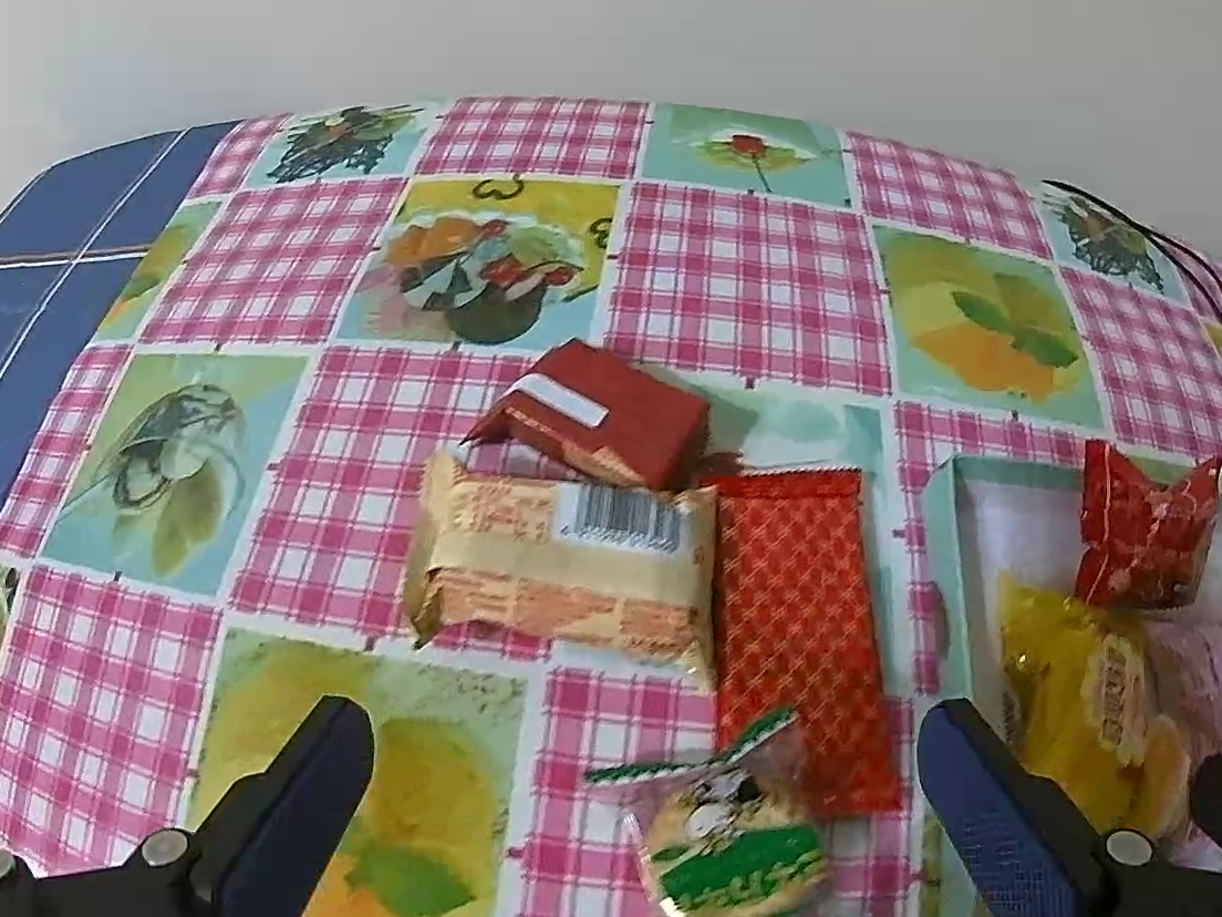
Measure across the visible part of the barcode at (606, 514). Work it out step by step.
True size: about 3.6 cm
Edge pixels: (560, 506), (681, 527)
Size in the image = sqrt((681 - 560)^2 + (527 - 506)^2) = 123 px
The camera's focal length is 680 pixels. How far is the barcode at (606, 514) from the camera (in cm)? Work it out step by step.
Distance = focal length * true size / size in the image = 680 * 3.6 / 123 = 19.9 cm
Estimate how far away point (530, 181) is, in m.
0.323
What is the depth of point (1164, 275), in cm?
33.4
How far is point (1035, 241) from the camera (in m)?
0.330
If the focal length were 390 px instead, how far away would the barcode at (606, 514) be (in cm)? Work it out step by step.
Distance = focal length * true size / size in the image = 390 * 3.6 / 123 = 11.4 cm
